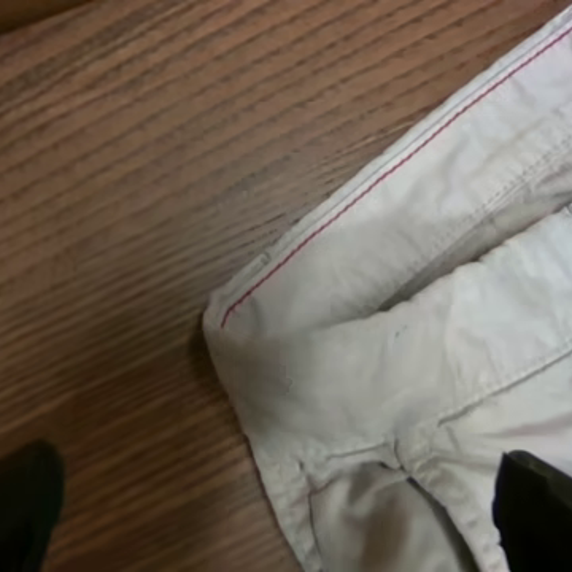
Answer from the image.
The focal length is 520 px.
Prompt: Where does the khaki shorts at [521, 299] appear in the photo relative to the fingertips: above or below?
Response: Above.

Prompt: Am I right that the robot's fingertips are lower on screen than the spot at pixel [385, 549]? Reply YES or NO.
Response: NO.

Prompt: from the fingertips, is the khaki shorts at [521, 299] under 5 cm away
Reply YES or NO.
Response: NO.

